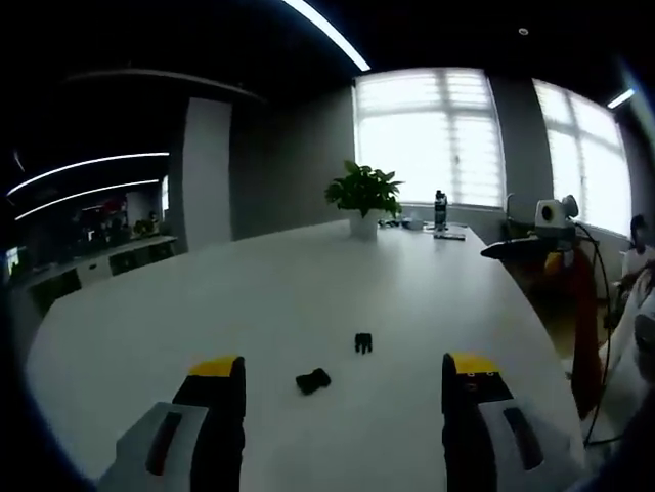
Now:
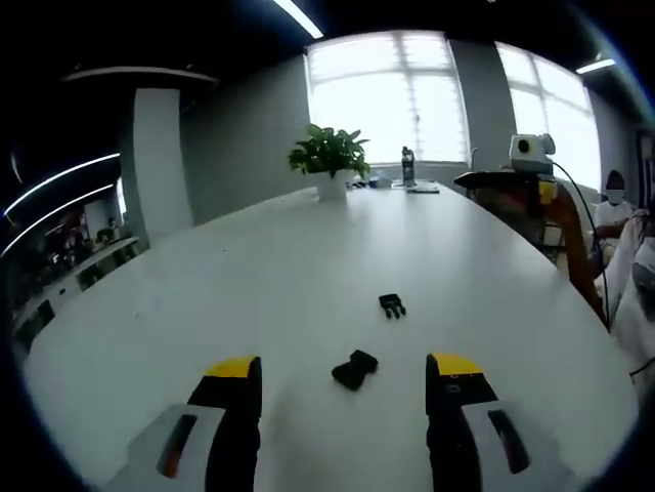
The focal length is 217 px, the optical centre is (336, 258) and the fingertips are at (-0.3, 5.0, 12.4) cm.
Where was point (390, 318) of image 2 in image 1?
[358, 352]
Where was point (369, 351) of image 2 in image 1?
[327, 371]
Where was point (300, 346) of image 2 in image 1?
[281, 357]
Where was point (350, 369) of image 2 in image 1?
[309, 379]
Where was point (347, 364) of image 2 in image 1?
[308, 375]
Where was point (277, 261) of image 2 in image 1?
[292, 288]
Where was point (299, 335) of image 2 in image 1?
[284, 349]
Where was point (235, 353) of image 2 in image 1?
[224, 354]
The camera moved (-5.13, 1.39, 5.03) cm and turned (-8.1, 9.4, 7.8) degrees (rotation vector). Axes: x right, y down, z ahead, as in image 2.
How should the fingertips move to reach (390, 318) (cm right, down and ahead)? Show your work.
Match in image 1: (358, 352)
Lens distortion: small
With the camera's turn undone = (358, 352) rotated by (8.1, -9.4, -7.8) degrees = (332, 316)
Disparity in x = 332 − 390 = -58 px
Pixels from centre = 332 − 336 = -4 px
Depth = (focal length × move right − pixels from centre × move ahead) / disparity = (217 × (-5.13) − (-4) × 5.03) / (-58) = (-1113.21 − (-20.12)) / (-58) = -1093.09 / (-58) = 18.8 cm
Right of the camera ≈ 4.9 cm
Down from the camera ≈ 5.5 cm
Offset = (right, down, depth) − fingertips = (4.9, 5.5, 18.8) − (-0.3, 5.0, 12.4) = (5.2, 0.5, 6.4) cm
Between the fingers? no
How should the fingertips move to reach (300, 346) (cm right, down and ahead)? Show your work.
Match in image 1: (281, 357)
Lens distortion: small
With the camera's turn undone = (281, 357) rotated by (8.1, -9.4, -7.8) degrees = (258, 335)
Disparity in x = 258 − 300 = -42 px
Pixels from centre = 258 − 336 = -78 px
Depth = (focal length × move right − pixels from centre × move ahead) / disparity = (217 × (-5.13) − (-78) × 5.03) / (-42) = (-1113.21 − (-392.34)) / (-42) = -720.87 / (-42) = 17.2 cm
Right of the camera ≈ -3.0 cm
Down from the camera ≈ 7.5 cm
Offset = (right, down, depth) − fingertips = (-3.0, 7.5, 17.2) − (-0.3, 5.0, 12.4) = (-2.7, 2.5, 4.8) cm
Between the fingers? no
